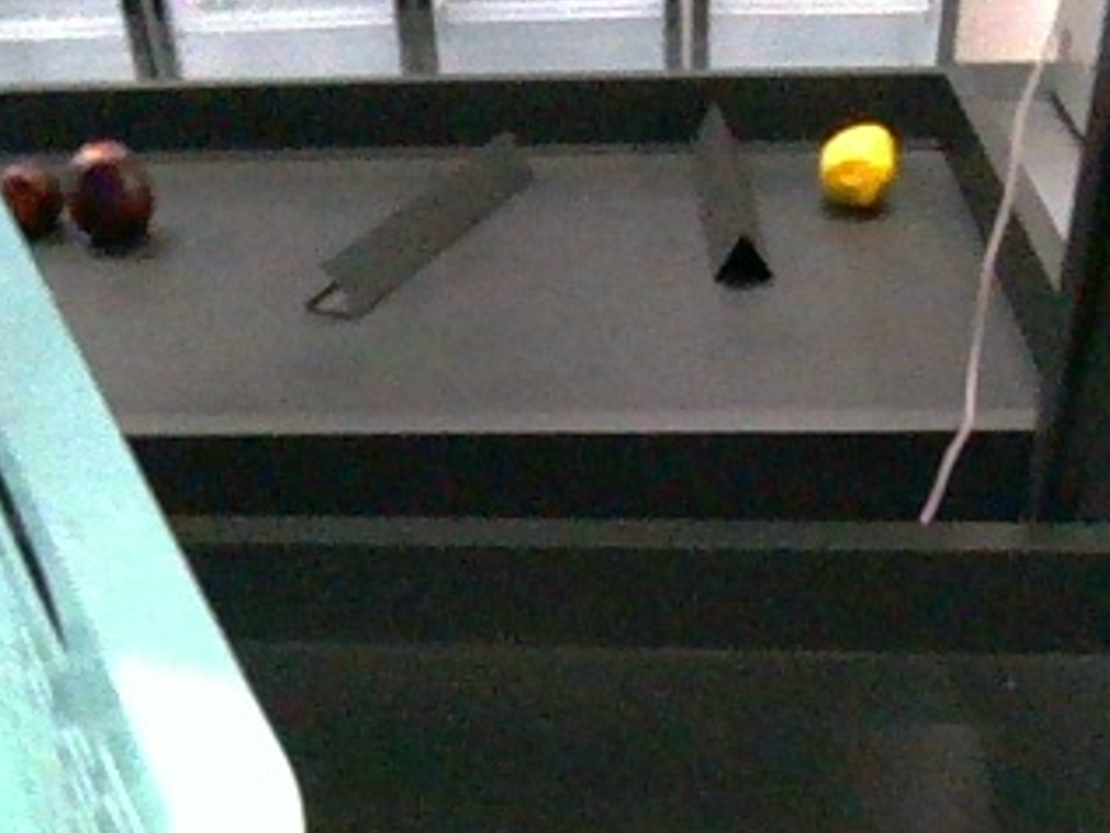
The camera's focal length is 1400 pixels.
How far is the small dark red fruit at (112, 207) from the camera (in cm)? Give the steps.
Actual span: about 9.5 cm
Edges: (112, 141), (112, 250)
Span in pixels = 250 - 141 = 109 px
Distance = focal length * actual span / span in pixels = 1400 * 9.5 / 109 = 122.0 cm
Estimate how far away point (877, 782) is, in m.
0.689
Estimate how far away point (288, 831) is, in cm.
18.3
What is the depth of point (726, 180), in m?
1.237
